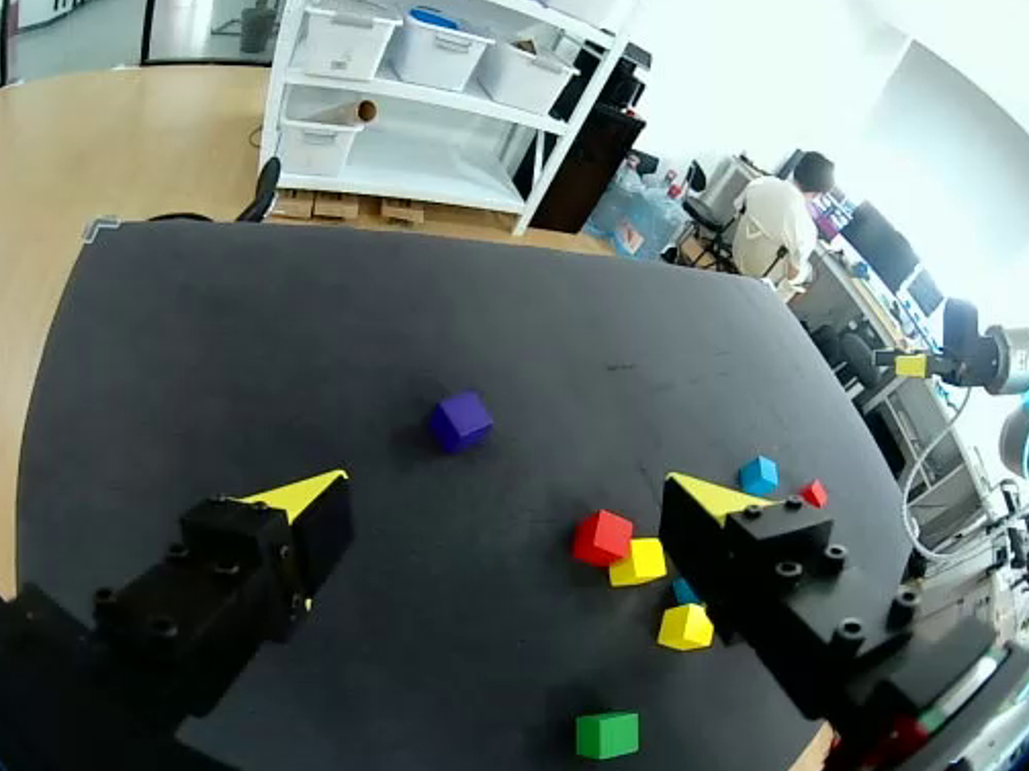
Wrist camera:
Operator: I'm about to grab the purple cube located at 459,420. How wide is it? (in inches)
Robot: About 1.6 in, judging by the image.
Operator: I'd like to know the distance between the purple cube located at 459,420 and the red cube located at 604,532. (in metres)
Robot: My estimate is 0.129 m.
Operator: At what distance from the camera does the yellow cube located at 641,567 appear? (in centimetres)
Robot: Close to 25.8 cm.
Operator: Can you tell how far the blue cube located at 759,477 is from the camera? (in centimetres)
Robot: Close to 37.4 cm.
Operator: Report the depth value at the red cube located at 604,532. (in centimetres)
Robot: Around 26.9 cm.
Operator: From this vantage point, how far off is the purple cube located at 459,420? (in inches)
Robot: Around 11.3 in.
